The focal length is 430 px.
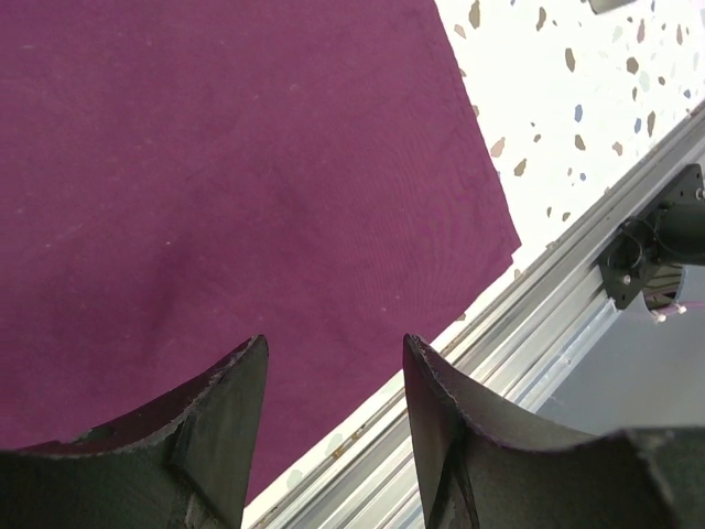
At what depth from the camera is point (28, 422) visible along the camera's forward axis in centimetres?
19.8

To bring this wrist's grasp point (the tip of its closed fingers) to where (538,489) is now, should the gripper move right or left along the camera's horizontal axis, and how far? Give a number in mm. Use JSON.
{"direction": "right", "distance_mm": 29}

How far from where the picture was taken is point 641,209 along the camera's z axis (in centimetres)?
45.2

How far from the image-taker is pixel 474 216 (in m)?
0.33

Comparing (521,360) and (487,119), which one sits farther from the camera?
(521,360)

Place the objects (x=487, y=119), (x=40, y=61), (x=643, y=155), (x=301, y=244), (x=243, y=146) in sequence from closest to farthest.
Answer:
(x=40, y=61), (x=243, y=146), (x=301, y=244), (x=487, y=119), (x=643, y=155)

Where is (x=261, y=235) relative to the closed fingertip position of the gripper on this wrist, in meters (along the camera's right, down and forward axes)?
(-0.047, -0.043, 0.095)

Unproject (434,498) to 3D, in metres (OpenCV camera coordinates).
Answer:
(0.016, 0.050, 0.092)

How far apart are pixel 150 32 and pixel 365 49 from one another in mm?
122

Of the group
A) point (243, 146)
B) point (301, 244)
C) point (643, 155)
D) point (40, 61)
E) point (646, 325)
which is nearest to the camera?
point (40, 61)

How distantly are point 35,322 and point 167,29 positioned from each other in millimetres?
152

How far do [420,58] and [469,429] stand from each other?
27.1 centimetres

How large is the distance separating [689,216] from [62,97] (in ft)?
1.69

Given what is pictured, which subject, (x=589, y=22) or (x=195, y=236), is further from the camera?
(x=589, y=22)

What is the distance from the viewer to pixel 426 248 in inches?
12.10

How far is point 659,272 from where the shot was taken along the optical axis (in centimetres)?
47.2

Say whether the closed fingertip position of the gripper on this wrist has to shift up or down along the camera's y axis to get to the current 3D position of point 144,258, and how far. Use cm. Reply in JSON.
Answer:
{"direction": "up", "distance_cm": 2.9}

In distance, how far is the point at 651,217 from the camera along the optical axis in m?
0.44

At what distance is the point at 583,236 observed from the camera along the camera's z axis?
0.41 metres

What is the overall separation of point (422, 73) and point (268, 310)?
0.609 feet

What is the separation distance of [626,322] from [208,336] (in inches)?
17.14

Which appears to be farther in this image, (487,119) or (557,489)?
(487,119)

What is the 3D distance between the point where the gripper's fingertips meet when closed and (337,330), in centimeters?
13.1

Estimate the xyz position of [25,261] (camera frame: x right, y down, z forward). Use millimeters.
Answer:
(-149, -3, 189)

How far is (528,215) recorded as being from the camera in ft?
1.19

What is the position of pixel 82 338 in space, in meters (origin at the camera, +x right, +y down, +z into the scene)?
(-0.134, 0.034, 0.204)

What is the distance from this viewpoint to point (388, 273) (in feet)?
0.96
